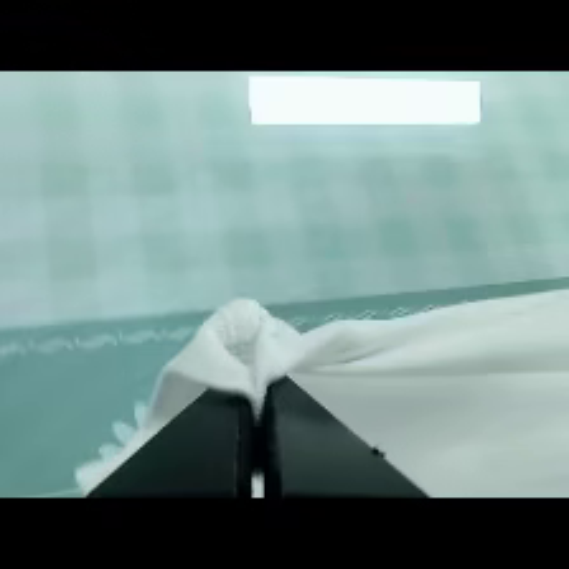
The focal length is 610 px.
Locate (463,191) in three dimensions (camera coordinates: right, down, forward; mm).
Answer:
(209, -108, 642)

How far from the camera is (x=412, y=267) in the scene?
59.6 centimetres

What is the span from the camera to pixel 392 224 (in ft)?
1.987

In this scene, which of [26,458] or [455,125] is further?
[455,125]

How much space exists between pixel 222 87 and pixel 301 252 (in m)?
0.187

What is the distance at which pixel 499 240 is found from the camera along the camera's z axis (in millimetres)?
634

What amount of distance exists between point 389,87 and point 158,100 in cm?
25.3

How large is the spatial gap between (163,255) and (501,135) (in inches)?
15.95

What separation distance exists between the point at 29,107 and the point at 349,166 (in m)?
0.307

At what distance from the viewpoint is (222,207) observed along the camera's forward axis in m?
0.564

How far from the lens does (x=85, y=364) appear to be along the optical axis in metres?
0.478

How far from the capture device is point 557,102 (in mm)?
709

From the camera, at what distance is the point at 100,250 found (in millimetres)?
518

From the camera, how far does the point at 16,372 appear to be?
461 millimetres

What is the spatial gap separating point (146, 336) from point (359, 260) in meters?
0.216

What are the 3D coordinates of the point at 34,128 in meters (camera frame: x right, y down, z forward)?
(-0.204, -0.147, 0.539)

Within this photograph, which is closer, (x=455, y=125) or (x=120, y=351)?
(x=120, y=351)

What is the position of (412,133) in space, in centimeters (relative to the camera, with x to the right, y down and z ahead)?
(15.8, -17.3, 65.4)

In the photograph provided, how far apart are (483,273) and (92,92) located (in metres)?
0.418

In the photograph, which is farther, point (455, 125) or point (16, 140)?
point (455, 125)

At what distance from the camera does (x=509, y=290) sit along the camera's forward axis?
61.3cm
